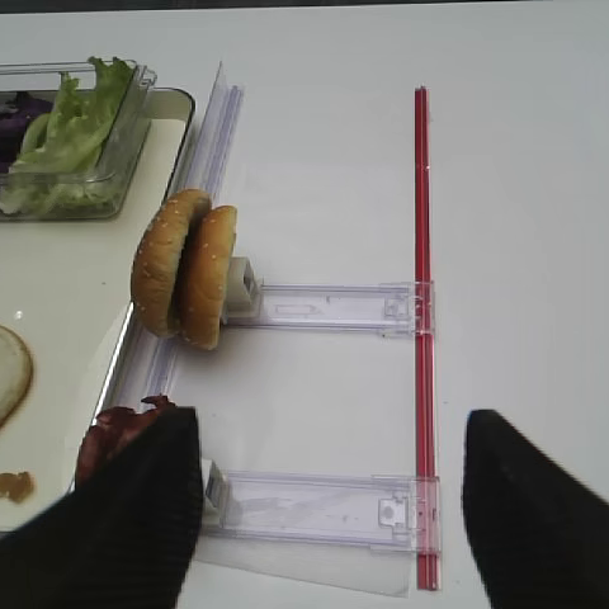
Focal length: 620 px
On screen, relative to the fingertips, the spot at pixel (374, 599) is lower.
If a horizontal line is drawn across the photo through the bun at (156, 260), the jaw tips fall below it.
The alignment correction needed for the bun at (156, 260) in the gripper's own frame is 9.2 cm left and 3.4 cm down.
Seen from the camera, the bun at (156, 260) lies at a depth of 32.8 cm.
